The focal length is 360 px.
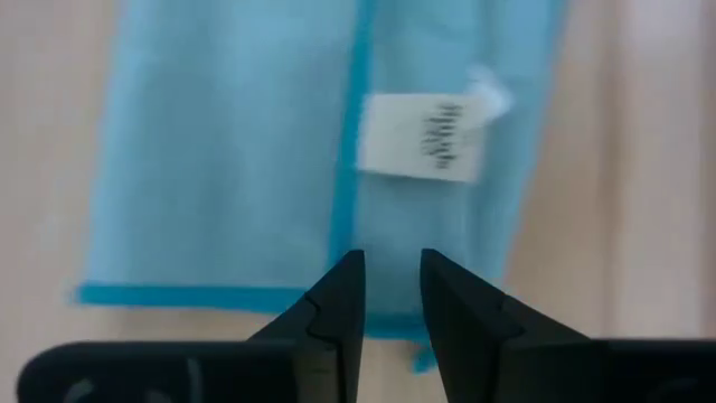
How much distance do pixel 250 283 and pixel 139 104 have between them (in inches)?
2.87

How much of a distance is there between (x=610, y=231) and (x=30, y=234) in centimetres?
21.7

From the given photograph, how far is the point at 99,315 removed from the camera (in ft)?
0.406

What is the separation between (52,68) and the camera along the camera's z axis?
12.1 cm

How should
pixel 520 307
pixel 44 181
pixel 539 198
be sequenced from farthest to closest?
pixel 539 198, pixel 44 181, pixel 520 307

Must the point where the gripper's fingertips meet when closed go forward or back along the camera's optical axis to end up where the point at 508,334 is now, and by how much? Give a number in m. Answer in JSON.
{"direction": "back", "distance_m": 0.050}

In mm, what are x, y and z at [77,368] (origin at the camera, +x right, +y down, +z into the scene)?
(-28, 16, 35)

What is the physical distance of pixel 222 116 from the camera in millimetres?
127

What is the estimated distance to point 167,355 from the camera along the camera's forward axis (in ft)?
0.115

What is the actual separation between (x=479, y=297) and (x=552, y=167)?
0.315 ft

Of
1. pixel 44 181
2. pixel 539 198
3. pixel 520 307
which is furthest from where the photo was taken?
pixel 539 198

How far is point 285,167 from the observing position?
0.426ft

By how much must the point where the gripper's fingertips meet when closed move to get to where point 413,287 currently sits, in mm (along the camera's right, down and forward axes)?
(10, 12, 26)

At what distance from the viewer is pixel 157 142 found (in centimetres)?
12.4

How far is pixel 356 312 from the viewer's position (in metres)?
0.077

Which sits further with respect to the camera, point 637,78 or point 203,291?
point 637,78

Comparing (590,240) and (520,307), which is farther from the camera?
(590,240)

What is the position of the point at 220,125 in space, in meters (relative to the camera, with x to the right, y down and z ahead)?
(-0.049, -0.028, 0.127)

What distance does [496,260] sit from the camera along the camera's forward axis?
0.143m

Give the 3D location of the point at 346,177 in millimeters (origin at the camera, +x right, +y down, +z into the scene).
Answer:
(-5, -10, 133)

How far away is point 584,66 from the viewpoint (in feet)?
0.485

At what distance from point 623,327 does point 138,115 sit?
0.680 ft

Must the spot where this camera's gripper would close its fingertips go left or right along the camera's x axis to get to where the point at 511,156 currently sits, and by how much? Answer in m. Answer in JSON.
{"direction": "right", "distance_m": 0.050}

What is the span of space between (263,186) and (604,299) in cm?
14.6

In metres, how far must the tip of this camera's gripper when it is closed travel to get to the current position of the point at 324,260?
0.032

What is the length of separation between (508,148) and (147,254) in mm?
139

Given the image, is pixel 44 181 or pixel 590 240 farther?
pixel 590 240
